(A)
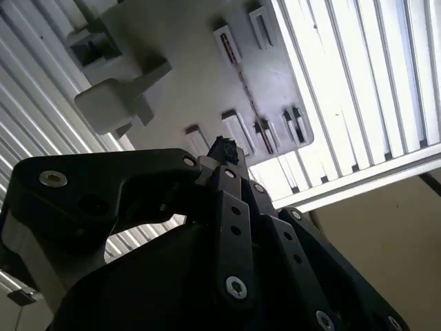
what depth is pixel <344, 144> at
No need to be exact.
It's 33 cm away.
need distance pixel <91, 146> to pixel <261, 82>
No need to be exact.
About 23 cm, straight-line.
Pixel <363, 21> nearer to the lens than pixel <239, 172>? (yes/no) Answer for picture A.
No.
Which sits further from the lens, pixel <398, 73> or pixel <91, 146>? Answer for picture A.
It would be pixel <91, 146>.
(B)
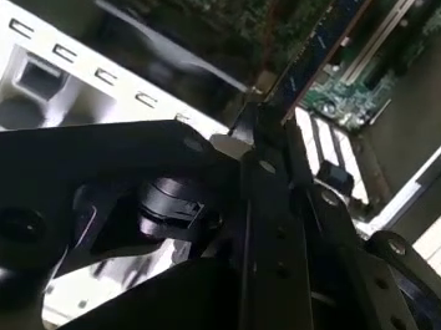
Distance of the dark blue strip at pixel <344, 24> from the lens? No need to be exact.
15 cm.
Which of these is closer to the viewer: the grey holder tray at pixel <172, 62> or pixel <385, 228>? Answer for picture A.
That would be the grey holder tray at pixel <172, 62>.
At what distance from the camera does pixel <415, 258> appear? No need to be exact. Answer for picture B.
Estimated at 11 cm.
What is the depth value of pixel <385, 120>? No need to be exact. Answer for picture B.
39 cm.
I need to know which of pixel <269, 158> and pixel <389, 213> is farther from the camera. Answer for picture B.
Pixel <389, 213> lies farther out.
